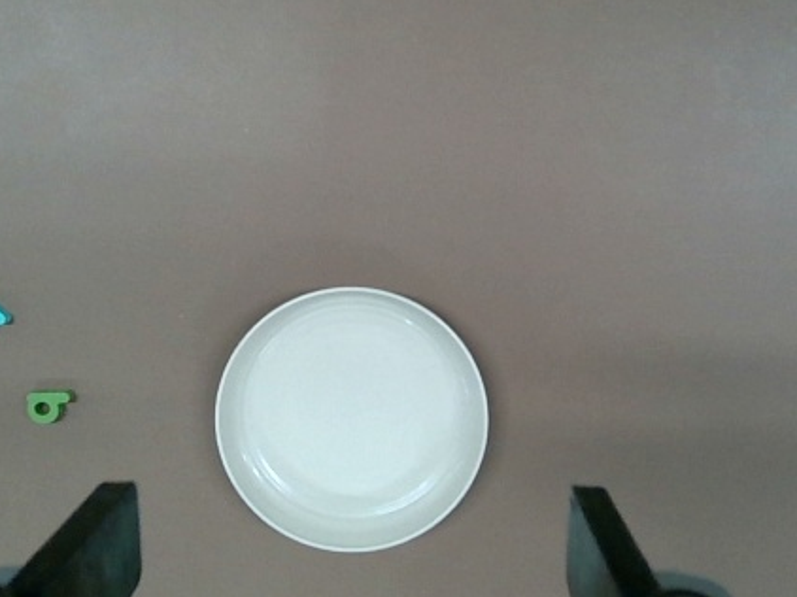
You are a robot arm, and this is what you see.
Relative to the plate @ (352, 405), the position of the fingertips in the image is lower.
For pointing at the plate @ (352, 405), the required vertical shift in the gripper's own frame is down.
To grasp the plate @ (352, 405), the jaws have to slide left.
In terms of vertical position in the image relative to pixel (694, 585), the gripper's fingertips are further up.
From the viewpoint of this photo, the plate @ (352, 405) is 549 millimetres away.
